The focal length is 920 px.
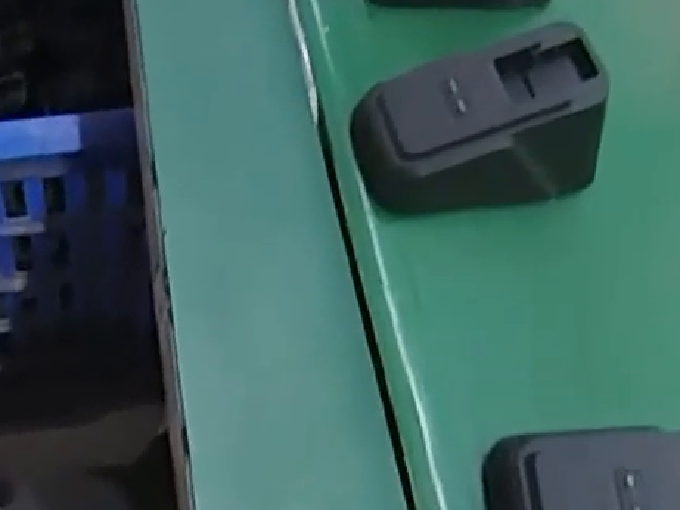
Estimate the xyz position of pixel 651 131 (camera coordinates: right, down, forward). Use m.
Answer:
(0.385, -0.161, 1.252)

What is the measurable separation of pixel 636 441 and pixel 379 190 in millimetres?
95

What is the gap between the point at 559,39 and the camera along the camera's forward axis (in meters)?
0.28

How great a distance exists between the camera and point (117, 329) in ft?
1.78

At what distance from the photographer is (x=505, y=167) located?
277 millimetres

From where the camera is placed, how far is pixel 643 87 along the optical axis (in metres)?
1.22

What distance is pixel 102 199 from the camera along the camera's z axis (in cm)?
43.0

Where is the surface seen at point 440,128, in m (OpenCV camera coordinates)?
(0.028, -0.037, 0.274)

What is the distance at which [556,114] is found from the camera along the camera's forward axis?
0.27 metres

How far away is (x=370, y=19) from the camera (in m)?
0.32

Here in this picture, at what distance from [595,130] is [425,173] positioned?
0.05 m

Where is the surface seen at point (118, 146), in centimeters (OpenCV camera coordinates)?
(-9.3, -4.5, 37.6)

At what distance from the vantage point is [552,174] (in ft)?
0.93

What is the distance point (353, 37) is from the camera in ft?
1.04
